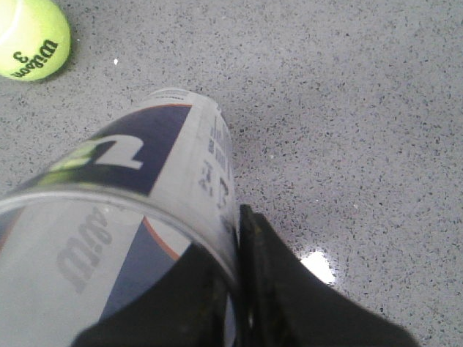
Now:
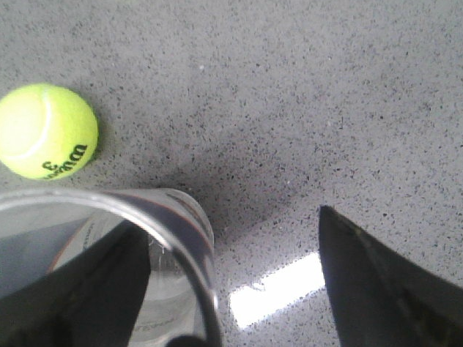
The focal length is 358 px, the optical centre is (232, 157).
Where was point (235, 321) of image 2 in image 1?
hidden
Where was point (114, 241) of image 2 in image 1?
on the gripper
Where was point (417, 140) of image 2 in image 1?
[381, 55]
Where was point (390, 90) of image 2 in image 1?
[355, 9]
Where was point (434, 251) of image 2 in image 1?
[397, 157]
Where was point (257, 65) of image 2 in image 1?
out of view
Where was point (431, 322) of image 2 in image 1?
on the gripper
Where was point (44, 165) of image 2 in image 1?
[15, 56]
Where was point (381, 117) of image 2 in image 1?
[346, 34]
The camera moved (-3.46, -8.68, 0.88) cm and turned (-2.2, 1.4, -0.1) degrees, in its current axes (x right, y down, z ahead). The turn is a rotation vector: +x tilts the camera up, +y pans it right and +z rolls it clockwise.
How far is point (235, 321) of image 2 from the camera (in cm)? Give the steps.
Match in image 1: hidden, so can't triangulate
Depth ≈ 27.5 cm
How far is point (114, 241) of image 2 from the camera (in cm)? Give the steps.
Match in image 1: it moves with the camera, so can't triangulate
Depth ≈ 9.6 cm
